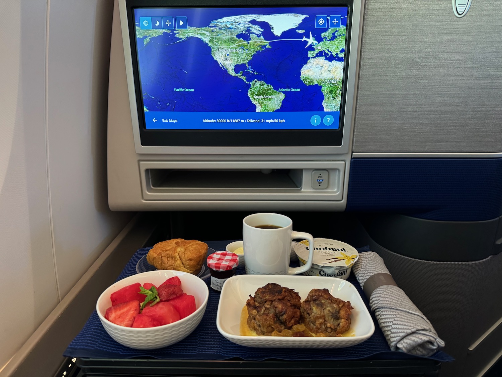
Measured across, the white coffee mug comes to 10.9 centimetres.
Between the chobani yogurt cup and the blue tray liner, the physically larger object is the blue tray liner.
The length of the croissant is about 8.6 centimetres.
